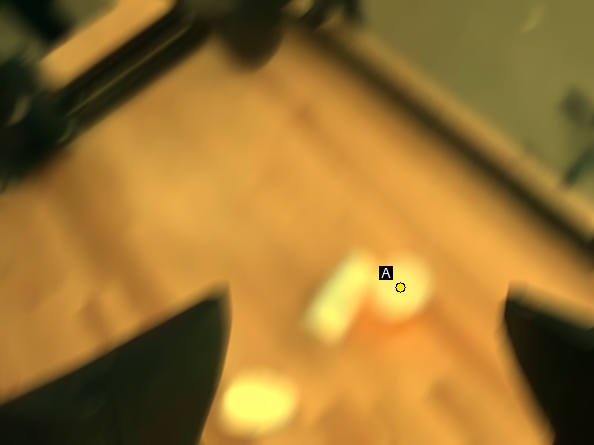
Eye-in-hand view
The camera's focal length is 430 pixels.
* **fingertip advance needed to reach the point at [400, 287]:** 199 mm
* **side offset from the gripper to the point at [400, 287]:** Right 42 mm
